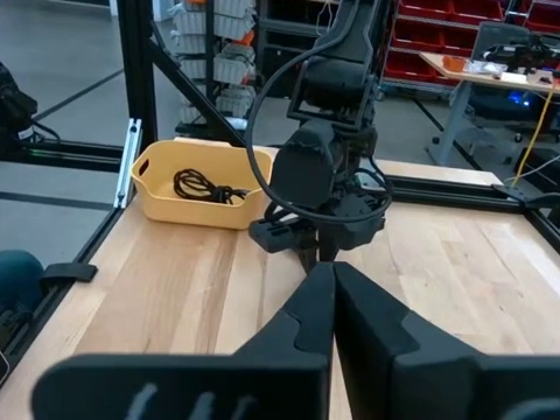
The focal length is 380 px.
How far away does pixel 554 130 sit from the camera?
3.41 m

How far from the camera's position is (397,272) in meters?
0.53

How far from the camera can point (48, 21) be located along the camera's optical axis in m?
5.14

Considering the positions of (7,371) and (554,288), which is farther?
(554,288)

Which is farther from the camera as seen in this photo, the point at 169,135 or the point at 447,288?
the point at 169,135

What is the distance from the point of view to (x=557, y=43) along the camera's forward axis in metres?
2.38

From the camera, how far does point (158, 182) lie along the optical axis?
60.5 cm

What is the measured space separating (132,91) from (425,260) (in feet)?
1.70

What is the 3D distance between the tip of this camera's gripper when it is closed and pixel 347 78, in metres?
0.31

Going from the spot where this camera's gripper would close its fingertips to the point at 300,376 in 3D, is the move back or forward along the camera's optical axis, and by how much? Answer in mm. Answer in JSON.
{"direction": "back", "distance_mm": 74}

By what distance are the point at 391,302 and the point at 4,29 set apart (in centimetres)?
593.4

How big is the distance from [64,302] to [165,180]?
0.25m

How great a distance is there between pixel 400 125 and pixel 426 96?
108.0cm

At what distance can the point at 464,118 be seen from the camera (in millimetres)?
2978

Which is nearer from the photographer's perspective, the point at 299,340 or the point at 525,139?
the point at 299,340

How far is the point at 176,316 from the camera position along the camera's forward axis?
0.43 meters

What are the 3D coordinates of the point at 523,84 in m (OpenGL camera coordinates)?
(1.396, 0.720, -2.106)

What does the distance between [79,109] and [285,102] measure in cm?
168.5

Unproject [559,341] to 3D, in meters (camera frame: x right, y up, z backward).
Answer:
(0.341, -0.160, -0.444)

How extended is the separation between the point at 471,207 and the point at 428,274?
0.24 m

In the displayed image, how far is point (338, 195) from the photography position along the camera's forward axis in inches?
16.66

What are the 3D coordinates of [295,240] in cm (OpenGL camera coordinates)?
(1.8, -3.5, -43.1)

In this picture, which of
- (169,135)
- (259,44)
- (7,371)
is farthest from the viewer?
(259,44)

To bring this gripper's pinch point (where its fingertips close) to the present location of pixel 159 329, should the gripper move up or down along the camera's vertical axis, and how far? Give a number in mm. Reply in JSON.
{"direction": "down", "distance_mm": 109}

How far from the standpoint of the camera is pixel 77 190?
6.712 feet

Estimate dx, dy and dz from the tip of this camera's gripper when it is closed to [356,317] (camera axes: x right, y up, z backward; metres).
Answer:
(0.001, -0.003, 0.033)

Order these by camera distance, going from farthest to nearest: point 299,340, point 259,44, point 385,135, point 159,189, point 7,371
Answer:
point 259,44 → point 385,135 → point 159,189 → point 7,371 → point 299,340
